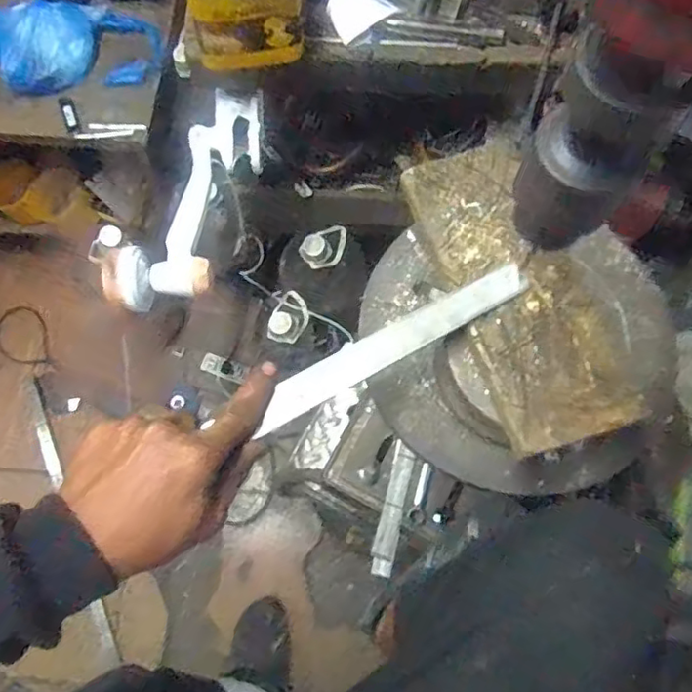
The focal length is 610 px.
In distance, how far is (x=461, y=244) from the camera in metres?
0.44

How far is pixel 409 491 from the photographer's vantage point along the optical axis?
817mm

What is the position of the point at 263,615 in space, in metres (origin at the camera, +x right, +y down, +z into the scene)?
(-0.165, 0.537, 1.201)

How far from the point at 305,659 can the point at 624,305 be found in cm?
104.6

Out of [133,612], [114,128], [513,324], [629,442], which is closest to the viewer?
[513,324]

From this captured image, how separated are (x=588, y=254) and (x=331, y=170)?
64.6cm

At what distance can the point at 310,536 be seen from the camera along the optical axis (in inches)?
51.37

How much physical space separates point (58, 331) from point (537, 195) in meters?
1.33

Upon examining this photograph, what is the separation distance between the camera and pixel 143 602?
49.81 inches

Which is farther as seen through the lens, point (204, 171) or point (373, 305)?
point (204, 171)

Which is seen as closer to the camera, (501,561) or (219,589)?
(501,561)

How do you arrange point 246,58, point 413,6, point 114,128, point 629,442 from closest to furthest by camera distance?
1. point 629,442
2. point 246,58
3. point 413,6
4. point 114,128

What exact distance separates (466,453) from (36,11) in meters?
1.04

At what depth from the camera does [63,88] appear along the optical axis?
3.529ft

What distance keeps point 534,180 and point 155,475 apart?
10.05 inches

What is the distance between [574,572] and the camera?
40.5 cm

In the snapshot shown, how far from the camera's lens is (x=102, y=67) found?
1.10 m

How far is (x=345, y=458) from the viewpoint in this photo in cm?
85.3

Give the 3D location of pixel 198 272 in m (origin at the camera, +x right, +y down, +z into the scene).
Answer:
(-0.183, -0.090, 0.756)

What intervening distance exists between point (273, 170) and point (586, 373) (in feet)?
2.73

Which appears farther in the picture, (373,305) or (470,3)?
(470,3)

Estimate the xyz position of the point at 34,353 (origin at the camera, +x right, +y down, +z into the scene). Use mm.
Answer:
(-717, 19, 1393)

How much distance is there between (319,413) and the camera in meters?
1.13
